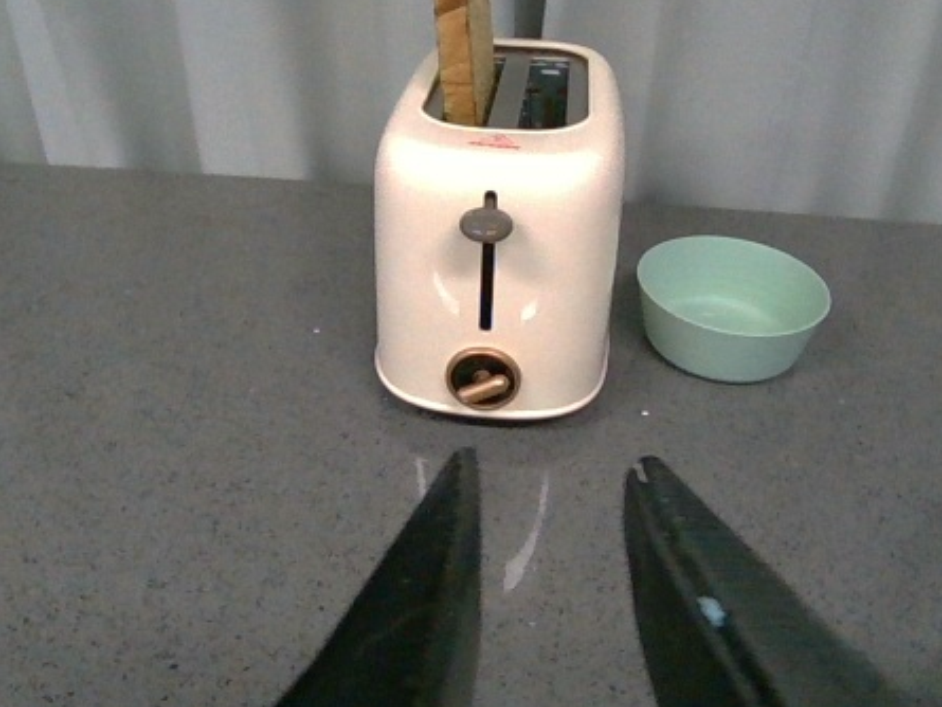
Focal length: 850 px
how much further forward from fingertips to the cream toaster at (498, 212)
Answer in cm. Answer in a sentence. Along the tool axis, the cream toaster at (498, 212) sits beyond the tool tip by 27.3 cm.
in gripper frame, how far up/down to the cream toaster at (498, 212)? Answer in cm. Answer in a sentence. The up/down move of the end effector in its own frame that lines it up with the cream toaster at (498, 212) is 8.5 cm down.
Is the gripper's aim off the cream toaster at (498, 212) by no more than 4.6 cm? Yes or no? No.
